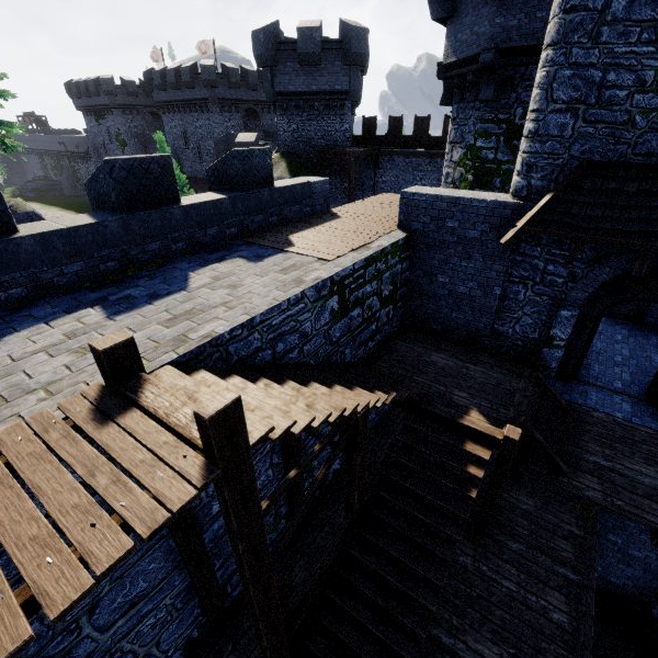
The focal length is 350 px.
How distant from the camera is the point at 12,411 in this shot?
3.71 m

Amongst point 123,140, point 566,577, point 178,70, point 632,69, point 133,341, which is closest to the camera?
point 133,341

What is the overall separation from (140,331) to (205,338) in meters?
0.99

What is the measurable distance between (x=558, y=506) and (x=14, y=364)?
37.9ft

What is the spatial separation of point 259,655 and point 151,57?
6805 cm

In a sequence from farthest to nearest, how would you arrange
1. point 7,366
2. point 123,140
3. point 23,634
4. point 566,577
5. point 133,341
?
point 123,140 > point 566,577 > point 7,366 > point 133,341 > point 23,634

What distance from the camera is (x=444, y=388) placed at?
8.19 metres

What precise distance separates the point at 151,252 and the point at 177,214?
0.99m

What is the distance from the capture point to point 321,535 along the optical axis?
843 centimetres

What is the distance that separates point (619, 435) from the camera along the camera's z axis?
7.93 meters

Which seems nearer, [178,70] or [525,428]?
[525,428]

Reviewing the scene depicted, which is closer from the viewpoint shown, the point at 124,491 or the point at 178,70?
the point at 124,491

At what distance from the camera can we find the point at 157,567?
17.3 ft

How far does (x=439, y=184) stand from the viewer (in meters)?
22.8

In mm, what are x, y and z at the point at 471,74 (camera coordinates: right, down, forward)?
(4761, -8528, 11613)

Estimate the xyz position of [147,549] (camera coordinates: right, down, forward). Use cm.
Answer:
(-255, 311, 501)

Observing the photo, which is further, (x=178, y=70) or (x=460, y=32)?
(x=178, y=70)

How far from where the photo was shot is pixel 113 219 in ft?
21.8

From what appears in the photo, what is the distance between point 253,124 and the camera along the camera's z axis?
139 ft

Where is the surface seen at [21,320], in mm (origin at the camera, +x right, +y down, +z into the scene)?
(-4675, -129, 5454)

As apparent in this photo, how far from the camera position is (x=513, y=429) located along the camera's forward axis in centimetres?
674

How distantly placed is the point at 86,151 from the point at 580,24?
249 ft

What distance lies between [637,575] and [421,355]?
29.4 ft
